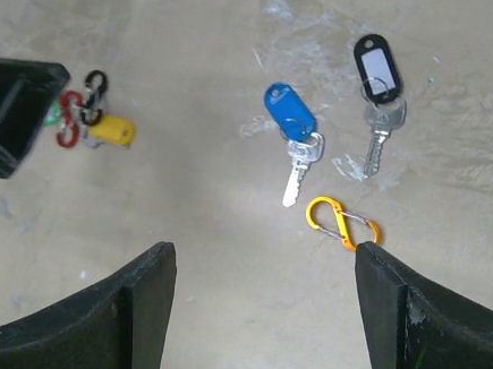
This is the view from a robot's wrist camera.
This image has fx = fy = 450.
If the blue tag seen at column 287, row 108 is tapped gently on its left side as the camera sees it, so it shifts a bit, are the red hook and the blue tag seen at column 287, row 108 closer together or further apart afterwards?
Answer:
Further apart
Suppose the lens faces south horizontally: is the red hook more to the east or west of the image centre?
Answer:
East
